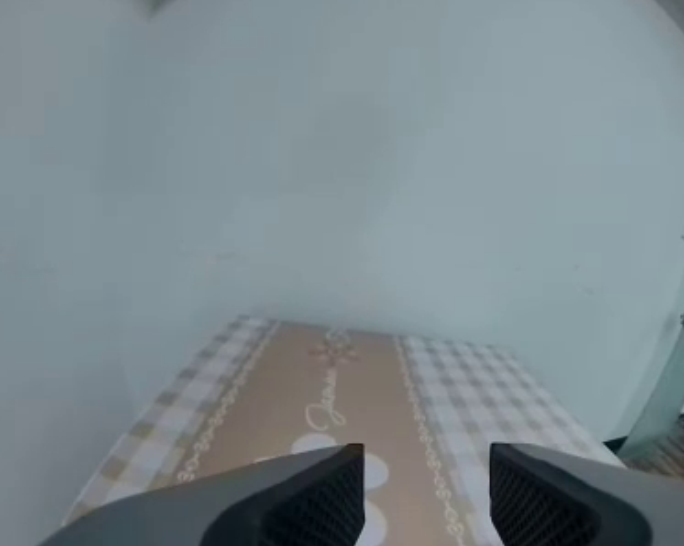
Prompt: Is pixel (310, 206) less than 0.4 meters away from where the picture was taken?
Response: no

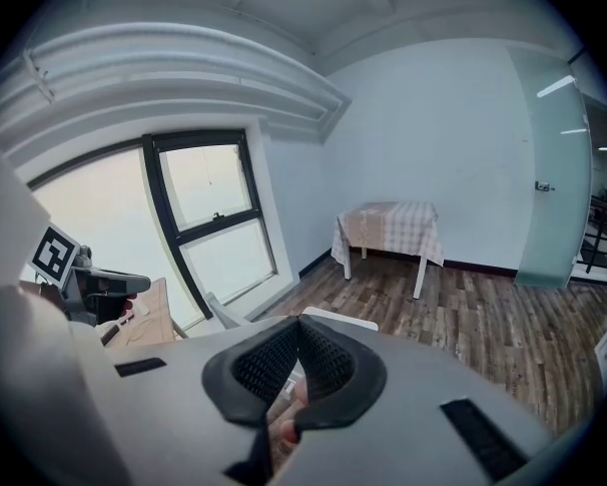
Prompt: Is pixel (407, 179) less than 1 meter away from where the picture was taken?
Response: no

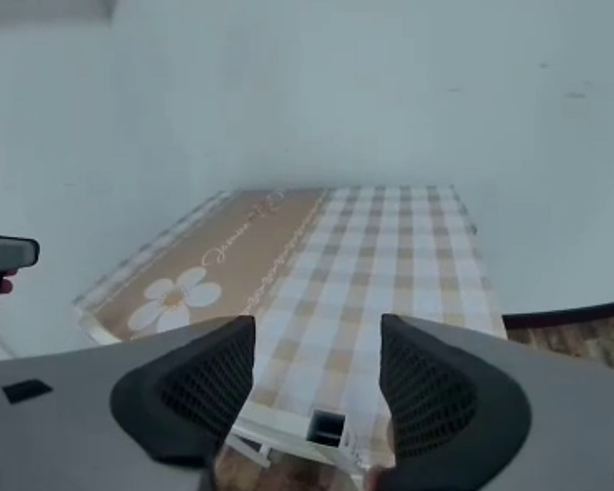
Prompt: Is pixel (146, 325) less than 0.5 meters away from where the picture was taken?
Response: yes

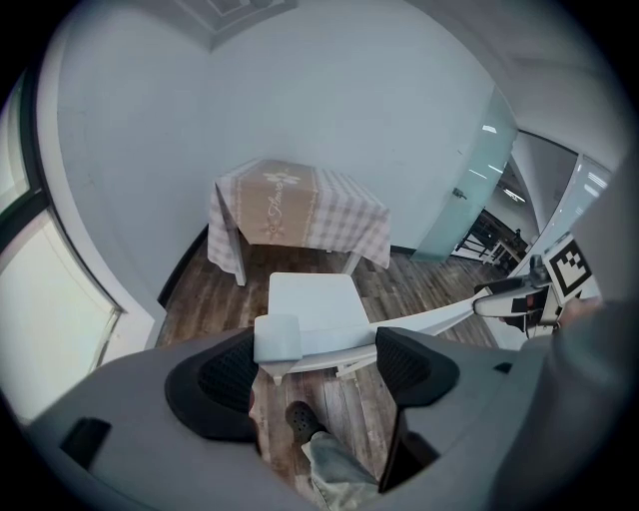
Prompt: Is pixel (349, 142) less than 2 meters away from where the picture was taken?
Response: yes

